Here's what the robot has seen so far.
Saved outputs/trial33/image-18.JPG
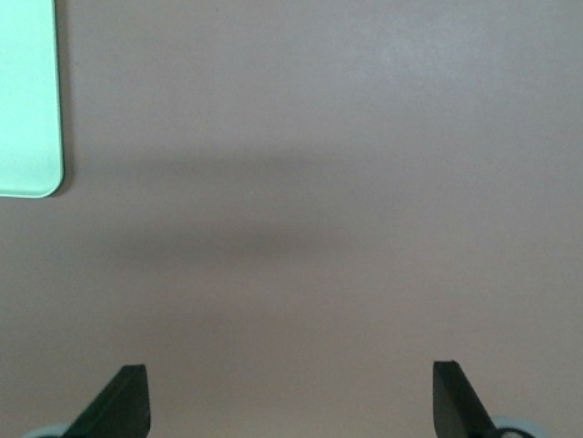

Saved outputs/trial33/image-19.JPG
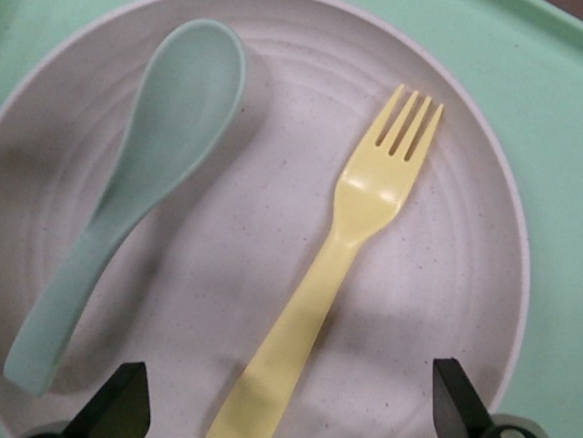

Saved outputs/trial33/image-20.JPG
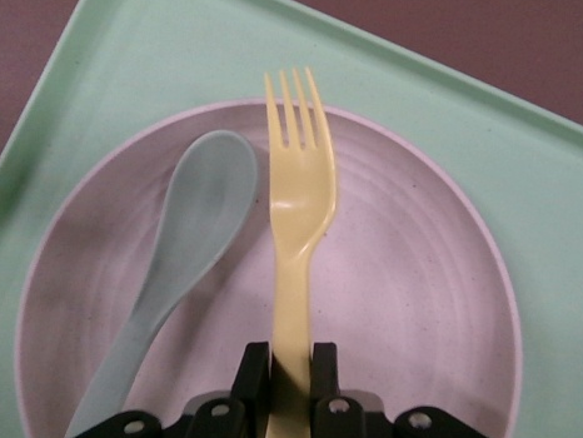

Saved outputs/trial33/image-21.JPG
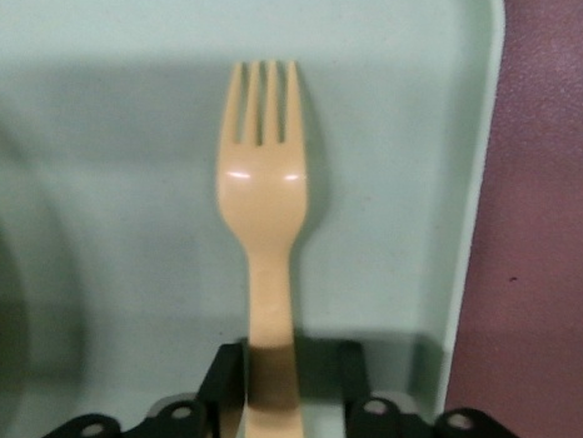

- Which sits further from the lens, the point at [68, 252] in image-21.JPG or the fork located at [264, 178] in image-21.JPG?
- The more distant is the point at [68, 252] in image-21.JPG.
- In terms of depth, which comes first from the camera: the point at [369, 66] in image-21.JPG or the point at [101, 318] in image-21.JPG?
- The point at [369, 66] in image-21.JPG.
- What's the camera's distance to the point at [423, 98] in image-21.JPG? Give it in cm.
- 13 cm or so.
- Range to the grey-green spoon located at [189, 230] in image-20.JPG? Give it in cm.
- Roughly 20 cm from the viewpoint.
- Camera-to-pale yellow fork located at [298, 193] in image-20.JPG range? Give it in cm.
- Maybe 16 cm.
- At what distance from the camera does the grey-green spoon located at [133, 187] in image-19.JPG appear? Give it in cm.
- The grey-green spoon located at [133, 187] in image-19.JPG sits about 17 cm away.
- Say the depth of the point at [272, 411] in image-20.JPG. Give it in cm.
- Depth: 15 cm.
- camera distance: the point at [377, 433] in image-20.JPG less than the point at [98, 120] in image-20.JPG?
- yes
